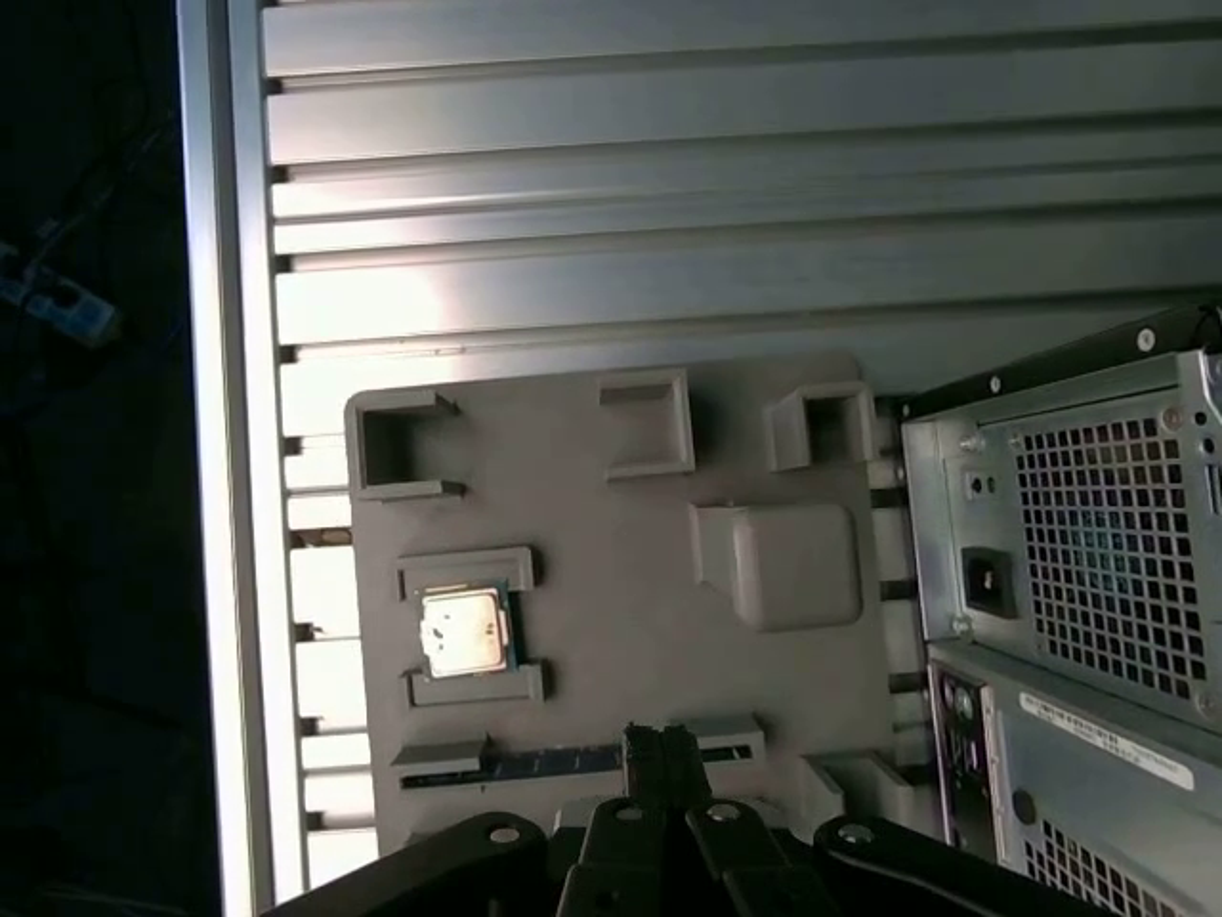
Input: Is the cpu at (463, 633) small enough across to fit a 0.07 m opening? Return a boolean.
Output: true
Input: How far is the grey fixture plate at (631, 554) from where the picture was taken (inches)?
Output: 12.4 in
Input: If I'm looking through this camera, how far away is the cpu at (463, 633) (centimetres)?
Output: 30.0 cm
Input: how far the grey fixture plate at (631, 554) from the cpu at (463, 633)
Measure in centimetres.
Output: 7.5 cm
